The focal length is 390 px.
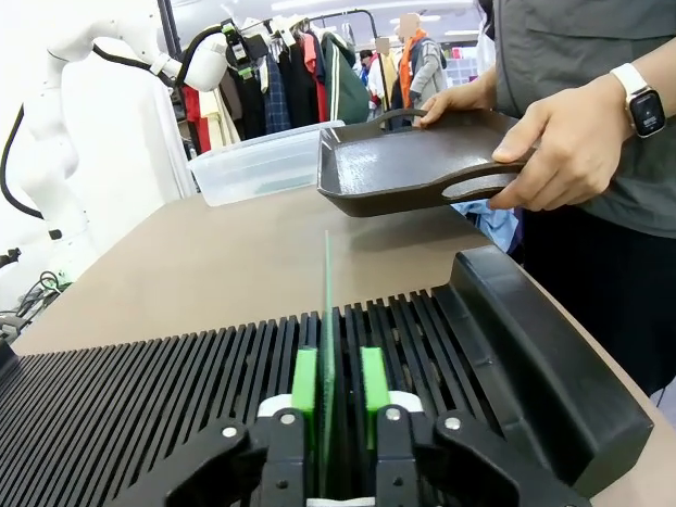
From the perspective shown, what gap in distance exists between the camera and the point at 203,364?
24.5 centimetres

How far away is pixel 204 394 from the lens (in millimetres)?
210

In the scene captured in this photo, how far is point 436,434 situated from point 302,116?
6.194 ft

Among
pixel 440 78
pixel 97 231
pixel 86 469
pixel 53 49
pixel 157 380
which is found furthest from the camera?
pixel 440 78

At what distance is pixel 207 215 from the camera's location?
73.5 cm

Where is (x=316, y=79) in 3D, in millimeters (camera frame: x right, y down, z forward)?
(-101, -840, 1771)

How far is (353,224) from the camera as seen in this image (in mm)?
508

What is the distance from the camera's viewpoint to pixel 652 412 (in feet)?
0.479

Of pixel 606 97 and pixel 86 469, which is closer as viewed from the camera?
pixel 86 469

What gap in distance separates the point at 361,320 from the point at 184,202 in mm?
801

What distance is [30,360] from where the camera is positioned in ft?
0.910

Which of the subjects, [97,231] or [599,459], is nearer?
[599,459]

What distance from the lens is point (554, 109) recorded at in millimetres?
275

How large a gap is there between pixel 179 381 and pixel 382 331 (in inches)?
5.25

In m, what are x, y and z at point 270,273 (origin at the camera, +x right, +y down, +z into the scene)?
(-0.072, 0.021, 0.411)

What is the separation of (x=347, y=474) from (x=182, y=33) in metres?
5.633

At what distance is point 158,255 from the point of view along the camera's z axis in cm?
56.2

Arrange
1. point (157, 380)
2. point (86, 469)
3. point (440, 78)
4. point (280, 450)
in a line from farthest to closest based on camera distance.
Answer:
1. point (440, 78)
2. point (157, 380)
3. point (86, 469)
4. point (280, 450)

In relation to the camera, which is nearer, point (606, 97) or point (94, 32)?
point (606, 97)

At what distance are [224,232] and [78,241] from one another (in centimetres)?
52.6

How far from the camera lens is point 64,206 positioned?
0.799 metres

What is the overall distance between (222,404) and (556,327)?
18.1 centimetres

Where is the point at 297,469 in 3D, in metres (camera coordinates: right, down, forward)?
(-0.011, 0.056, 0.091)
